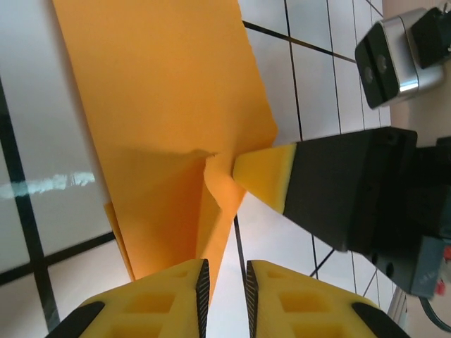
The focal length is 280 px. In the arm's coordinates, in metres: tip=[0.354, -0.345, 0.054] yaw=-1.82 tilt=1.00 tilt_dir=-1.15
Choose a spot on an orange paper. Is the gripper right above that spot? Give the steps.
Orange paper: at (170, 84)
Going straight down, the gripper lands at: (150, 254)
Error right in the picture ≈ 0.007 m
Error up in the picture ≈ 0.078 m
Picture right, in the arm's axes = (cos(yaw), sin(yaw)) = (cos(-1.82), sin(-1.82)) = (-0.247, -0.969)
Picture up, in the arm's axes = (-sin(yaw), cos(yaw)) = (0.969, -0.247)
Move = error right × picture right + error up × picture up = 0.007 × (-0.247, -0.969) + 0.078 × (0.969, -0.247) = (0.074, -0.026) m
Goal = tip + move = (0.354, -0.345) + (0.074, -0.026) = (0.428, -0.371) m
Length of the move = √(0.074² + (-0.026)²) = 0.078 m
Lined up (within 0.02 m)? 0.078 ≥ 0.02, so no
